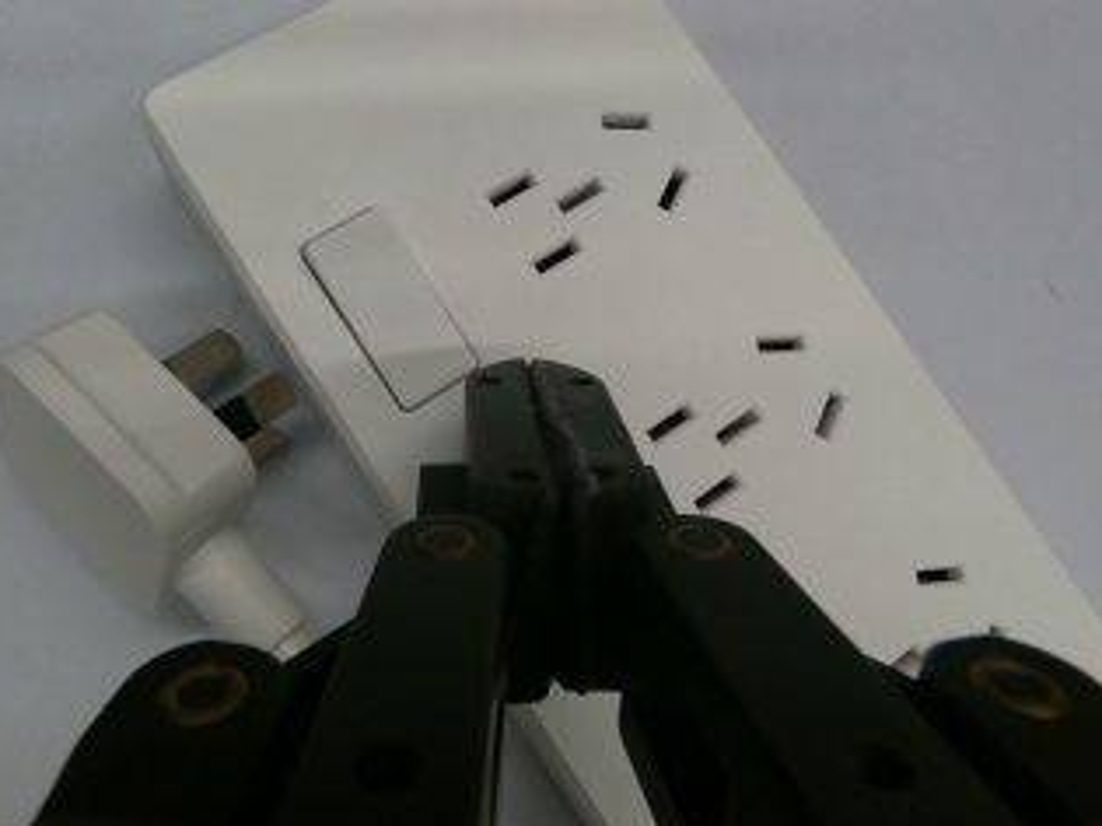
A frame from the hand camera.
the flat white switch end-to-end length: 3.0 cm.
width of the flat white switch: 1.4 cm.
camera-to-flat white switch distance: 11.4 cm.
